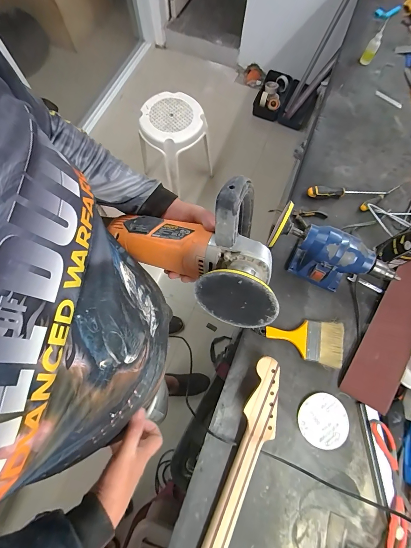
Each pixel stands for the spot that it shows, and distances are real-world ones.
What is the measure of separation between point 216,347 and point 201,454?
79.4cm

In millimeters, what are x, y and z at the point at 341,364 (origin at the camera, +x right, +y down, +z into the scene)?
(331, 222, 637)

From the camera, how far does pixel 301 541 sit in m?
0.549

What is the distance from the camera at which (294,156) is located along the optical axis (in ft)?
5.983

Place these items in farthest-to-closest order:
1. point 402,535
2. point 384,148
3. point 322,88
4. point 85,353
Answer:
point 322,88 → point 384,148 → point 402,535 → point 85,353

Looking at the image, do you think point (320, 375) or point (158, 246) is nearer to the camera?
point (158, 246)

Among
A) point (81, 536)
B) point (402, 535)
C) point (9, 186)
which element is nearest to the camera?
point (9, 186)

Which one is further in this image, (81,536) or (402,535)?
(402,535)

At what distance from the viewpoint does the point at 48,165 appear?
218 millimetres

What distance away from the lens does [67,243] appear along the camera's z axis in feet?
0.734

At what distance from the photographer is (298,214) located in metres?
0.782

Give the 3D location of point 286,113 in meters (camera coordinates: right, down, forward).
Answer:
(0.609, -1.209, 1.961)

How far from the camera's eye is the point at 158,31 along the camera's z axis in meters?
1.947

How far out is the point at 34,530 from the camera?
0.318 m

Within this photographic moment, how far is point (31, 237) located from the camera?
19.4 centimetres

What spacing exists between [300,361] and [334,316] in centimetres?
15.1

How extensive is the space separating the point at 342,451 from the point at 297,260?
0.465 meters

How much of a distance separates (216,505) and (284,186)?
6.238 feet

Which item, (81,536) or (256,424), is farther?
(256,424)

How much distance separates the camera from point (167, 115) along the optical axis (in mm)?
1303

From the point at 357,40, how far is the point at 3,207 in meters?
1.365

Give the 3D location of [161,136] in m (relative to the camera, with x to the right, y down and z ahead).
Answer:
(-0.214, -0.666, 1.263)

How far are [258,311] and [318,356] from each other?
38.4cm
